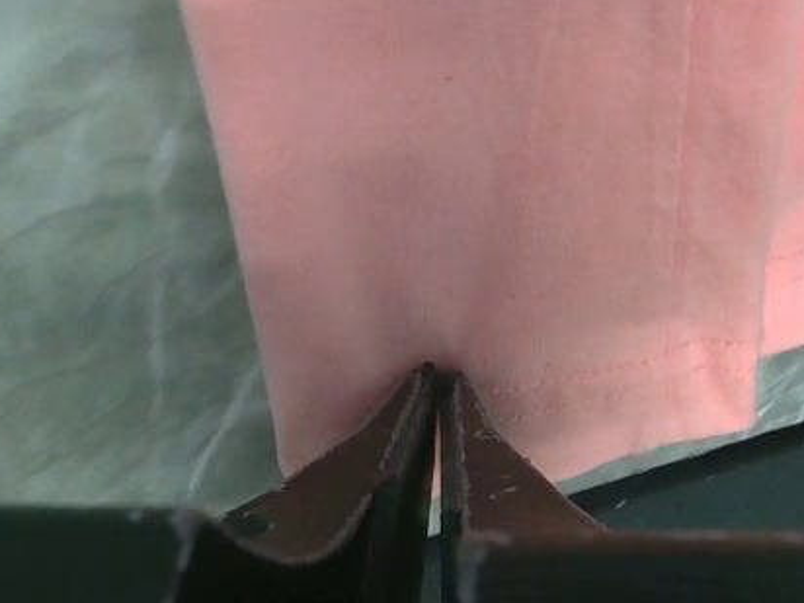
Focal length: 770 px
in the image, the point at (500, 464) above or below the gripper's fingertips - below
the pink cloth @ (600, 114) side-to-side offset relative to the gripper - 30 mm to the right
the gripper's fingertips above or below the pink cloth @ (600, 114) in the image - below
